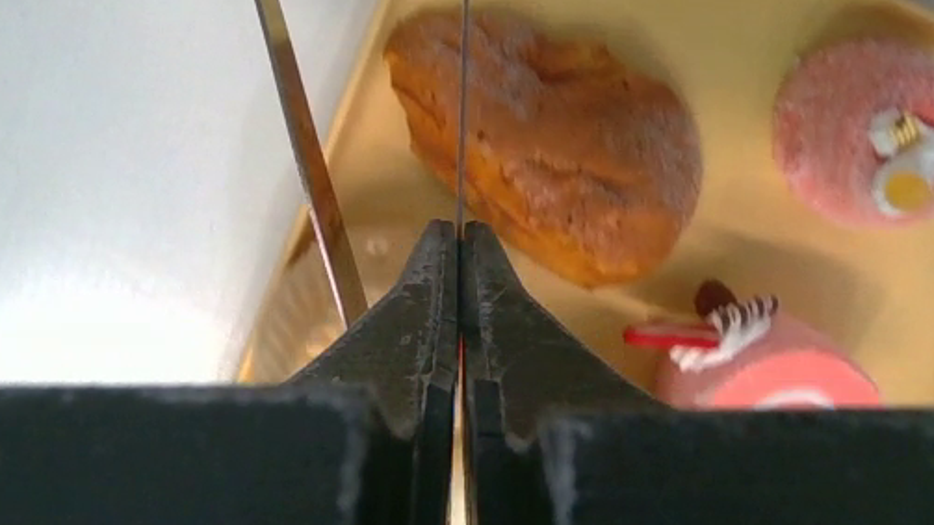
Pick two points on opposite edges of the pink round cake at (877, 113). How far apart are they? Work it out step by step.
Actual size ≈ 5.1 cm
Edge pixels: (877, 41), (877, 223)
Size in the image = 223 - 41 = 182 px
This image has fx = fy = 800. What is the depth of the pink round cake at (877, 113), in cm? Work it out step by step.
Distance from the camera = focal length · actual size / size in the image = 800 · 5.1 / 182 = 22.4 cm
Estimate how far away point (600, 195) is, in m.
0.210
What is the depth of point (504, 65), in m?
0.213
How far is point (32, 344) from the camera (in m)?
0.227
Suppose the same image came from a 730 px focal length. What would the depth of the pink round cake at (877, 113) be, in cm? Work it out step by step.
Distance from the camera = focal length · actual size / size in the image = 730 · 5.1 / 182 = 20.5 cm
